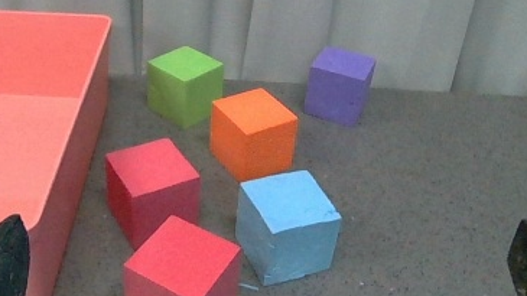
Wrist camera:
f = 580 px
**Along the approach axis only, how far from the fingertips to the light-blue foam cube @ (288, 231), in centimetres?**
Approximately 25.1 cm

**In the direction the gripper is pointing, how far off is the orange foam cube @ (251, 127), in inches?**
Approximately 15.1 in

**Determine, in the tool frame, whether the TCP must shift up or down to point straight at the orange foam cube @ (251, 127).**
Down

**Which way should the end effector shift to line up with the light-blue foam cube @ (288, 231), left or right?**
Right

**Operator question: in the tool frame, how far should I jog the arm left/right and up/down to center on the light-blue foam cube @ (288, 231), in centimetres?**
Right 4.6 cm, then down 20.8 cm

